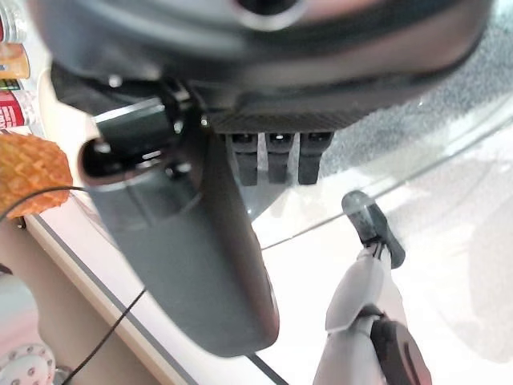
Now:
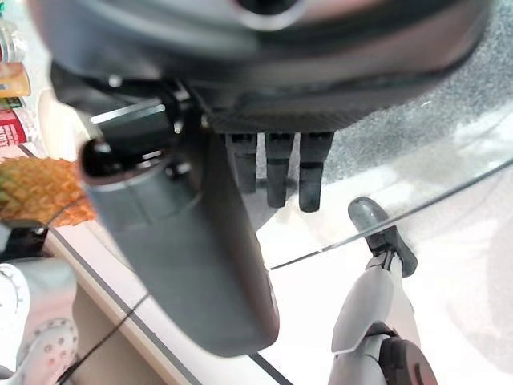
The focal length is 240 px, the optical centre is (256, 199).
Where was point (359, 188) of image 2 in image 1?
[353, 182]
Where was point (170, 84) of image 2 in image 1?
on the gripper
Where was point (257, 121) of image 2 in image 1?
on the gripper
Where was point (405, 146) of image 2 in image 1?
[396, 141]
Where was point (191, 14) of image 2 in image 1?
on the gripper
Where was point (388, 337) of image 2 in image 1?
[379, 318]
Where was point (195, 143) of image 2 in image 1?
on the gripper
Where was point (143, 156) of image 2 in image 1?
on the gripper
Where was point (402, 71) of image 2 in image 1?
on the gripper
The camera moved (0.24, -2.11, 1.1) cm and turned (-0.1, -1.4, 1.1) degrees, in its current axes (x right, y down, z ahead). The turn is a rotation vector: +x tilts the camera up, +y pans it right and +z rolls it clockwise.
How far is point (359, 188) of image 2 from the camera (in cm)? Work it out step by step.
In image 1: (353, 182)
Lens distortion: small
Corrected for the turn = (353, 182) rotated by (0.1, 1.4, -1.1) degrees = (360, 179)
Disparity in y = 179 - 188 = -9 px, too small to triangulate
Depth ~ 55.3 cm
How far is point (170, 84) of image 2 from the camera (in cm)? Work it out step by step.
In image 1: it moves with the camera, so can't triangulate
Depth ~ 4.7 cm
